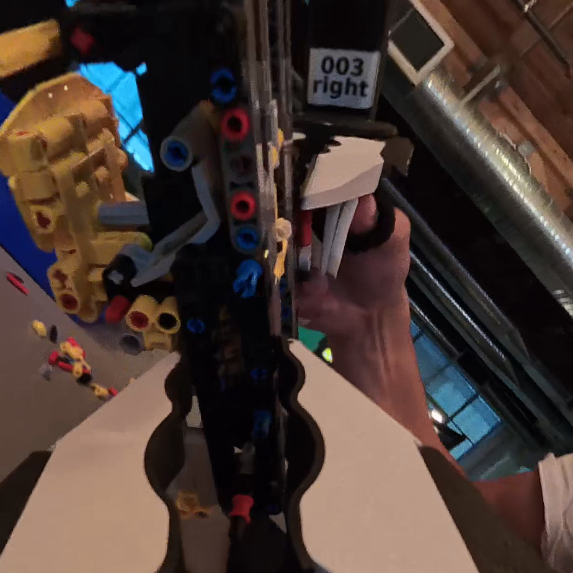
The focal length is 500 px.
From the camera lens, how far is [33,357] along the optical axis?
35.6 cm

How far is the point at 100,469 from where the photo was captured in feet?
0.266

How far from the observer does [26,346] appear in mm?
359

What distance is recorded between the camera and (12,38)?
9.3cm

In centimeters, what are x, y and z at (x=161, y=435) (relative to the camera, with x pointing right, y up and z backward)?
(-2.5, -3.0, -9.3)

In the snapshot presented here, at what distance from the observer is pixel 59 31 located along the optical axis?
0.321 ft

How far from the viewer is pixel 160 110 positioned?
0.102 metres

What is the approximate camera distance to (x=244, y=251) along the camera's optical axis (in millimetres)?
112

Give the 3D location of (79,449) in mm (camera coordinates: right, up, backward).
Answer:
(-39, -31, -86)

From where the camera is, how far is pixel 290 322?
16.5cm
